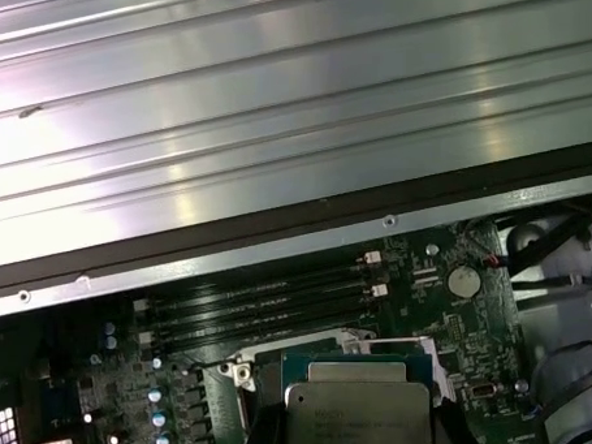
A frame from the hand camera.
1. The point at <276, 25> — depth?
377 millimeters
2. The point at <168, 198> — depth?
378 millimeters
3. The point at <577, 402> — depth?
328 millimeters
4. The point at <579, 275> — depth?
334 millimeters
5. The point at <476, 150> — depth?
363 millimeters
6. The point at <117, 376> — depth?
340 millimeters
